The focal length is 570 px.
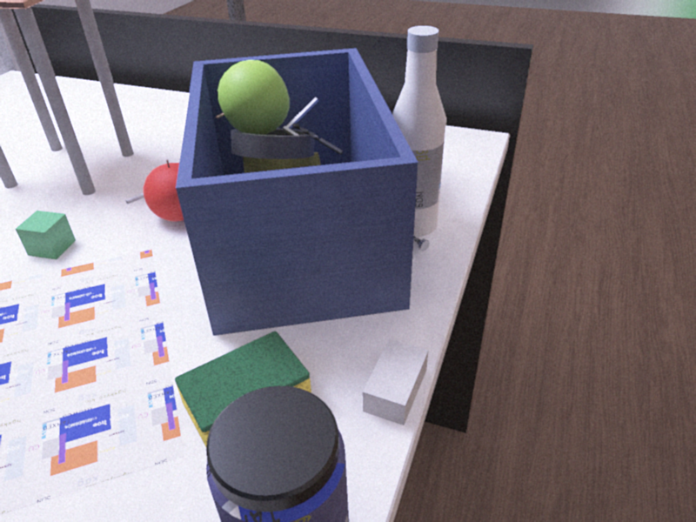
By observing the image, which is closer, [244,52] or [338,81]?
[338,81]

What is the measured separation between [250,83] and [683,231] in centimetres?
199.8

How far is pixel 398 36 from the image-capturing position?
0.901m

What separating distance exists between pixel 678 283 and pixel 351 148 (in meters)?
1.549

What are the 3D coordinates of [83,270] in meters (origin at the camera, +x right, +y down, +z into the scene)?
(-0.303, 0.010, 0.648)

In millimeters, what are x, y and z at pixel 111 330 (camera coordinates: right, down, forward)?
(-238, 70, 571)

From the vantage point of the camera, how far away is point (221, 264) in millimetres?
509

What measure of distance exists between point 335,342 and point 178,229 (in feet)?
0.920

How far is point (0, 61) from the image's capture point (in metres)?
1.148

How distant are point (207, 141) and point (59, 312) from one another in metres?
0.239

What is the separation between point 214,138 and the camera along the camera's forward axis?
2.312 feet

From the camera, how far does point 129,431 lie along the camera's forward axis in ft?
1.563

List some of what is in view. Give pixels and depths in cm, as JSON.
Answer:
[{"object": "block", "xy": [45, 234], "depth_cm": 64.3}, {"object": "jar", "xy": [277, 459], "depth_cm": 30.5}, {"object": "bottle", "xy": [423, 123], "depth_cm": 59.3}]

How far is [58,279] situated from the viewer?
0.636 m

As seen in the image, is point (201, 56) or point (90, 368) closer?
point (90, 368)

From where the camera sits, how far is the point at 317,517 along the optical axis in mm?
310

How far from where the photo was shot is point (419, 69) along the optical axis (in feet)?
1.869

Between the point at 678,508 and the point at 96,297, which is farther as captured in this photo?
the point at 678,508
